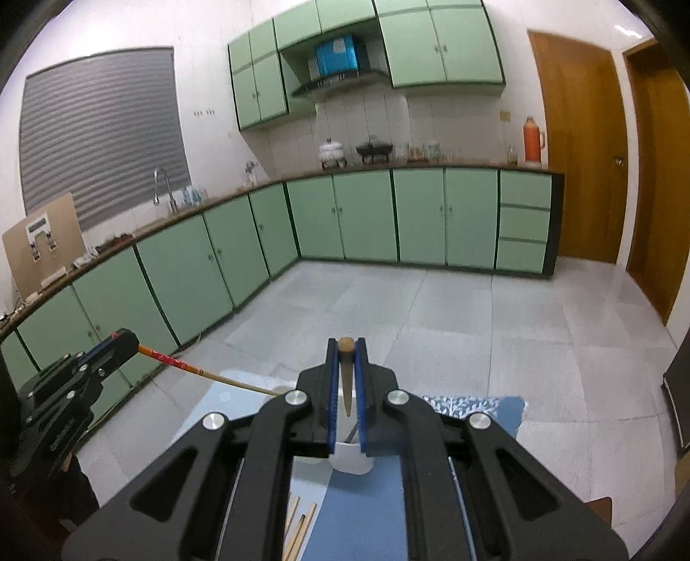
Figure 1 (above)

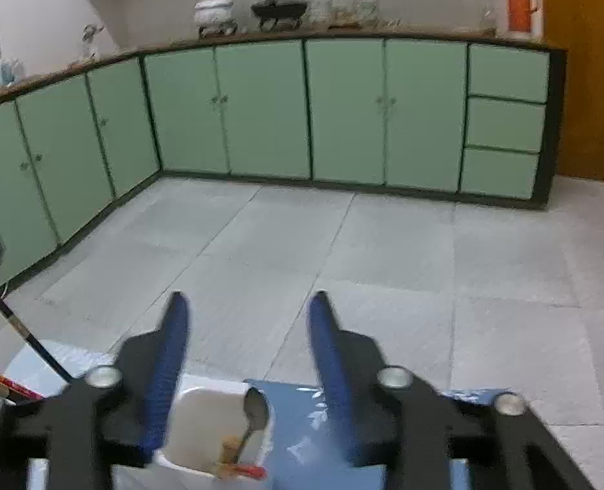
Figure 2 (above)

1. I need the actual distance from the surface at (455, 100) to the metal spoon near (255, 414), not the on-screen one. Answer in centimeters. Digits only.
165
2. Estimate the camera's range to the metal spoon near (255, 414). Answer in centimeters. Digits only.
26
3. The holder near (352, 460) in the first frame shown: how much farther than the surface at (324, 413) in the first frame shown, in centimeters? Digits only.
21
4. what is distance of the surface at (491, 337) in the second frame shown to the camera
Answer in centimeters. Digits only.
111
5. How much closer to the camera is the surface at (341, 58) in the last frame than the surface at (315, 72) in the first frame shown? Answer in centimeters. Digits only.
36
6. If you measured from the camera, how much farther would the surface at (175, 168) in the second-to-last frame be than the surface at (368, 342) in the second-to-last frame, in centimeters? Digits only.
33
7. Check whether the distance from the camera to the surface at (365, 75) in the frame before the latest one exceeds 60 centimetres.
Yes.
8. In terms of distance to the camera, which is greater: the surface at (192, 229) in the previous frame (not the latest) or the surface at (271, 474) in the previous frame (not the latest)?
surface at (192, 229) in the previous frame (not the latest)
